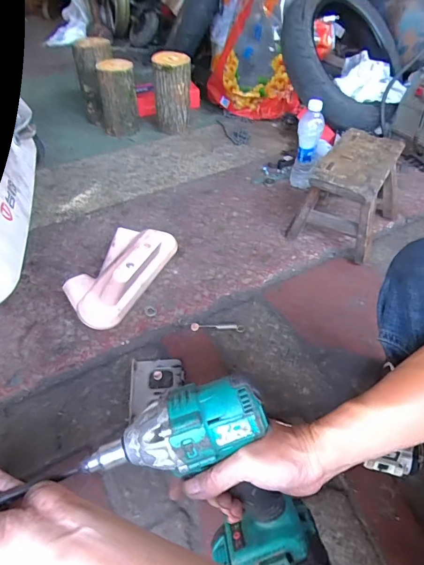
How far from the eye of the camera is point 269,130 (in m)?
1.320

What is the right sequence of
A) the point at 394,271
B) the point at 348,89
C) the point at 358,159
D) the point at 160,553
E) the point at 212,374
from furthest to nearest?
the point at 348,89 → the point at 358,159 → the point at 212,374 → the point at 394,271 → the point at 160,553

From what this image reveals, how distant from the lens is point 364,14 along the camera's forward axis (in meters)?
1.245

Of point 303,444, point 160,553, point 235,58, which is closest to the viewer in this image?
point 160,553

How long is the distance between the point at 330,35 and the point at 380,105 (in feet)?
1.023

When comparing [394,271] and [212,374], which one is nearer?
[394,271]

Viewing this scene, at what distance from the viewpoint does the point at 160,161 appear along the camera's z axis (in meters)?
1.172

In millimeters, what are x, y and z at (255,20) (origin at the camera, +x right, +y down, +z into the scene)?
(143, -865, 1242)

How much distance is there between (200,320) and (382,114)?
0.908 metres

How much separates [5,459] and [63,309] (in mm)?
286

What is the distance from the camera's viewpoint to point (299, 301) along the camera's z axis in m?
0.785

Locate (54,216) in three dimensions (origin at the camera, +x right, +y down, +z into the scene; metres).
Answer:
(-0.409, -0.171, 0.978)

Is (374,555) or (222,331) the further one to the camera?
(222,331)

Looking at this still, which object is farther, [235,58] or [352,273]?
[235,58]

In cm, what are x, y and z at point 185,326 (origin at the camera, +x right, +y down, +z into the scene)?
(-5.2, 8.6, 73.2)

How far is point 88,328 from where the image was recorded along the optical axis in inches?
28.20

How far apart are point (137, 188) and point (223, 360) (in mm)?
615

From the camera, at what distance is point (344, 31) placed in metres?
1.296

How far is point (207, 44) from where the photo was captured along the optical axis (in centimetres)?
172.4

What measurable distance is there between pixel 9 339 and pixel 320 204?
0.813 metres

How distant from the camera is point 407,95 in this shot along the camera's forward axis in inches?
43.87

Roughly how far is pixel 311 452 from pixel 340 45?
1496 millimetres

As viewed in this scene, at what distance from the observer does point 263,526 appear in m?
0.365
